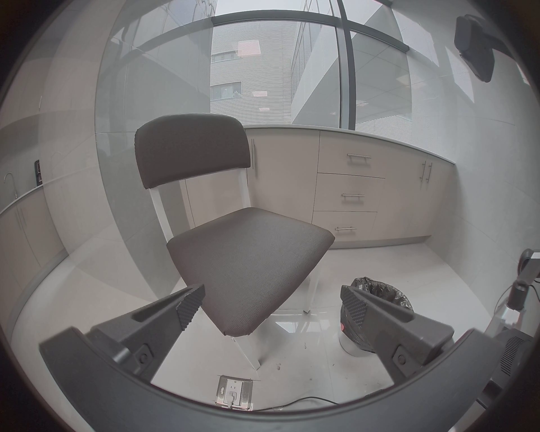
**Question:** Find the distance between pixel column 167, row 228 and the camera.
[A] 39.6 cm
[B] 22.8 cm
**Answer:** A

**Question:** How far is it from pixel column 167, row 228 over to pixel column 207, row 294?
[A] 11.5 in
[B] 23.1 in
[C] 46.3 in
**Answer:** A

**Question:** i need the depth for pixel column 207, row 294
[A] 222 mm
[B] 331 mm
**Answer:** A

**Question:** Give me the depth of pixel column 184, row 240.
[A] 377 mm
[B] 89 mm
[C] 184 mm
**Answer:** A

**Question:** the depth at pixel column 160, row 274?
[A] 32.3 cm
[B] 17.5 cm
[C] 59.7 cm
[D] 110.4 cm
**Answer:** C

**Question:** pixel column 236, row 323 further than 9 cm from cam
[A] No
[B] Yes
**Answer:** B

